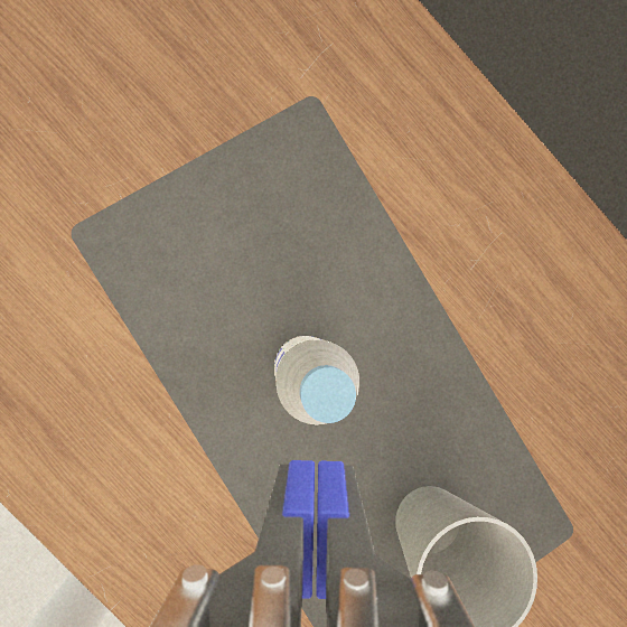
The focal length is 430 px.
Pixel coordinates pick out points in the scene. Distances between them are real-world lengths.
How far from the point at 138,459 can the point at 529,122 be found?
0.713 meters

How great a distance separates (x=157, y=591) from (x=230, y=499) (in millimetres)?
101

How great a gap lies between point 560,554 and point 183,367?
406 millimetres

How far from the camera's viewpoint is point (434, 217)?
415 mm

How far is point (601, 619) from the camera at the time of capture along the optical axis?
422mm

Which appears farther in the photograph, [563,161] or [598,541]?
[563,161]

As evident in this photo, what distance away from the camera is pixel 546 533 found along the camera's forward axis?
0.418 meters

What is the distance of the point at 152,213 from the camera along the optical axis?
389 millimetres

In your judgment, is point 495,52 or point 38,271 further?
point 495,52

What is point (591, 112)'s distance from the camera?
577mm

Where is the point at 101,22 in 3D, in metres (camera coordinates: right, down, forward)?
(-0.192, -0.262, 0.388)

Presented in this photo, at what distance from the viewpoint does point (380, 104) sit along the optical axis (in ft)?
1.353

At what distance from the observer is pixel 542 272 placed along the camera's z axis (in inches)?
16.72

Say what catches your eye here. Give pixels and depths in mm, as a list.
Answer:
- cup [469,554]: 381 mm
- bottle [320,384]: 232 mm

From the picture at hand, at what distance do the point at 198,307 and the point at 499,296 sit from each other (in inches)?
11.34

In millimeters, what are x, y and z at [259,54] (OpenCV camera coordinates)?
(-51, -242, 402)

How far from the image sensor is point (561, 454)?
16.62 inches

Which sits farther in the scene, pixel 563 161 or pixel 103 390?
pixel 563 161
